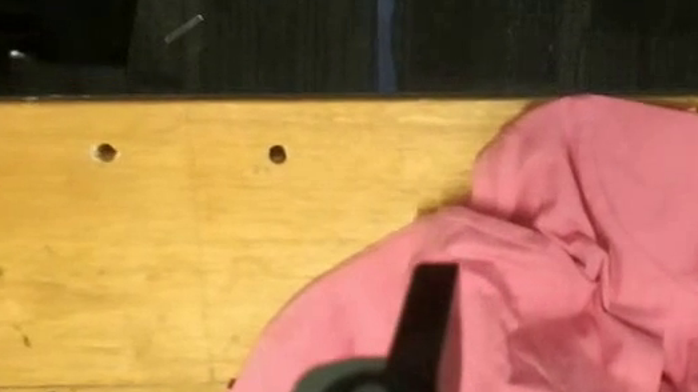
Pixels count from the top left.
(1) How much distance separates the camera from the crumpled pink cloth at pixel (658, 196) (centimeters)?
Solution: 44.0 centimeters
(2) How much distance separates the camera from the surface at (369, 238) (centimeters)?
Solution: 48.2 centimeters
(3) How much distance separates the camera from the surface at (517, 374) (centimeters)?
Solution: 42.9 centimeters
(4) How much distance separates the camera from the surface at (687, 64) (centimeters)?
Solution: 132.1 centimeters
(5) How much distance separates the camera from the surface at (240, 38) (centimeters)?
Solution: 142.4 centimeters
